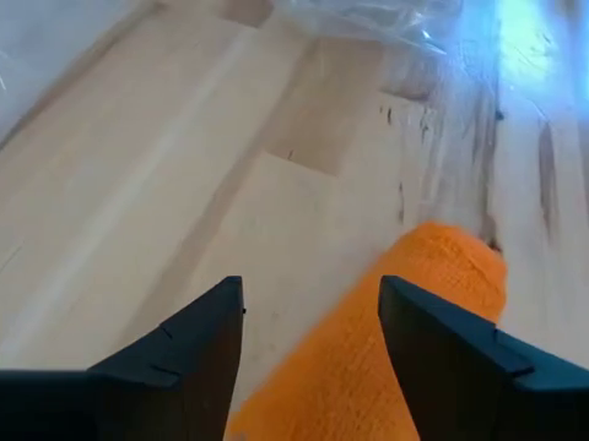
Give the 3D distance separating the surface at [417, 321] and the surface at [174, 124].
About 7.2 inches.
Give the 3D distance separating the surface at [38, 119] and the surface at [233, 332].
About 7.6 inches.
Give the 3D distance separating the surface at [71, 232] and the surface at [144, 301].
About 2.0 inches.
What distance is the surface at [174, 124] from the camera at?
It's about 8.7 inches away.
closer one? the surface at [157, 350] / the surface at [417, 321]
That's the surface at [157, 350].
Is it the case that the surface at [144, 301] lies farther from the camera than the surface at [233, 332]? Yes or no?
yes
